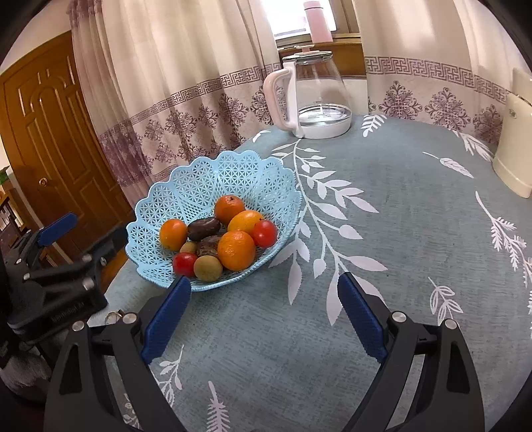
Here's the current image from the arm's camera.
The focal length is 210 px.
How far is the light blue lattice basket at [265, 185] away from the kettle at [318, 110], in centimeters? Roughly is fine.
27 centimeters
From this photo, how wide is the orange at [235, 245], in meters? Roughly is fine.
0.04 meters
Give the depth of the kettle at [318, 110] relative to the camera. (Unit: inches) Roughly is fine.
16 inches
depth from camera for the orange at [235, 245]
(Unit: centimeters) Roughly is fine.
19 centimeters
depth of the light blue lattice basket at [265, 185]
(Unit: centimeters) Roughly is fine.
28 centimeters
